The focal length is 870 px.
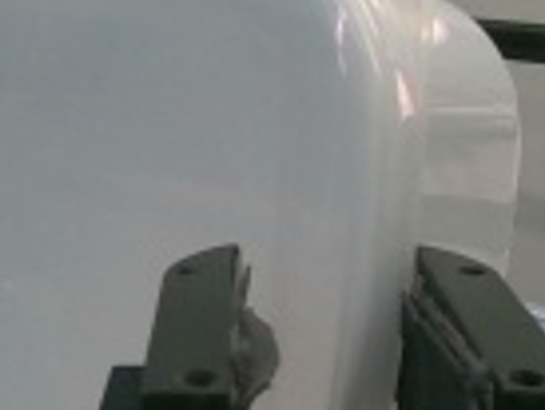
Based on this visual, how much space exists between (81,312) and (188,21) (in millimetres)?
55

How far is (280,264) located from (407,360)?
19mm

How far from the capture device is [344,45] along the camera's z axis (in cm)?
9.8

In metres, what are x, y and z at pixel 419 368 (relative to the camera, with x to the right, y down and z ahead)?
(0.015, 0.017, 0.090)

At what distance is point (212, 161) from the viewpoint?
0.116m

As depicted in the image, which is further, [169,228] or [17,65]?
[17,65]

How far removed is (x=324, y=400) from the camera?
9.9 centimetres

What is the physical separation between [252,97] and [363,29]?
0.056 feet

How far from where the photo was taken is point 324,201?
0.099m

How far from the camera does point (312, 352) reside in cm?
10.0

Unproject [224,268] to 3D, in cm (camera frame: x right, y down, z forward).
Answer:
(-0.5, 0.7, 9.7)

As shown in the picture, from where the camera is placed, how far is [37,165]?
14.7 cm

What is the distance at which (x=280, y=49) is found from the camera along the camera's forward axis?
103 mm

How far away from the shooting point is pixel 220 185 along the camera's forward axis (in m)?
0.115

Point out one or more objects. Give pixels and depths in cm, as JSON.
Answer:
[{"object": "white container", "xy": [85, 252], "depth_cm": 14.1}]
